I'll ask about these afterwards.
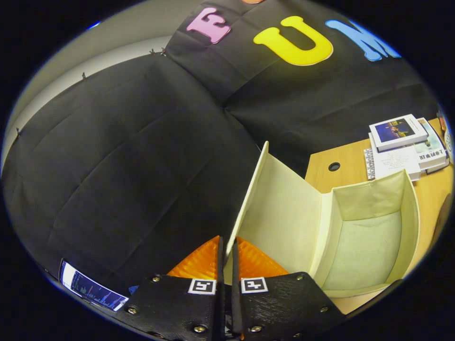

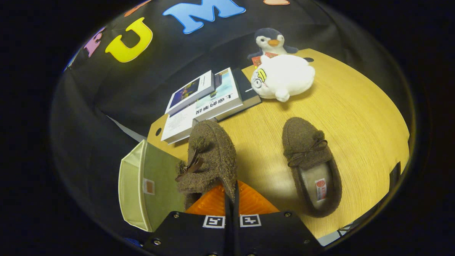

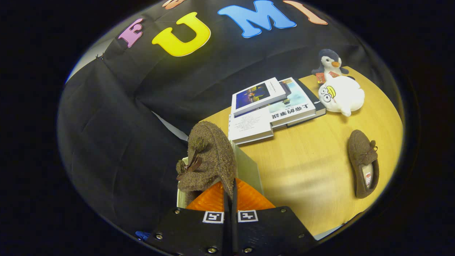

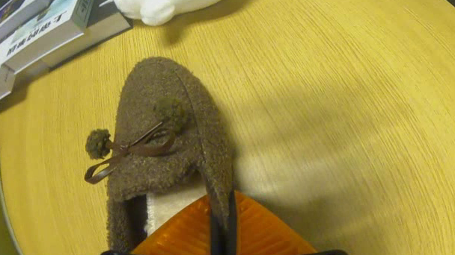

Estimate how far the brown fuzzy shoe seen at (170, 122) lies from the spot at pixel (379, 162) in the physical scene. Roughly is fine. 17 centimetres
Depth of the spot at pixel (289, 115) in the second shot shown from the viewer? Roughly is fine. 30 centimetres
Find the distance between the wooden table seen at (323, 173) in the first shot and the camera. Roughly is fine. 61 centimetres
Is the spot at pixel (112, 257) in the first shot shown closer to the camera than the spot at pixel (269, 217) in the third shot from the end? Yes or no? no
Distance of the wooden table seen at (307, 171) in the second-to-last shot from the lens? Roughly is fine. 26 centimetres
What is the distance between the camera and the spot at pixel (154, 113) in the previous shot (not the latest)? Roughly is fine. 88 centimetres
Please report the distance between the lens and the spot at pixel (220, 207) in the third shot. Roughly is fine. 8 centimetres
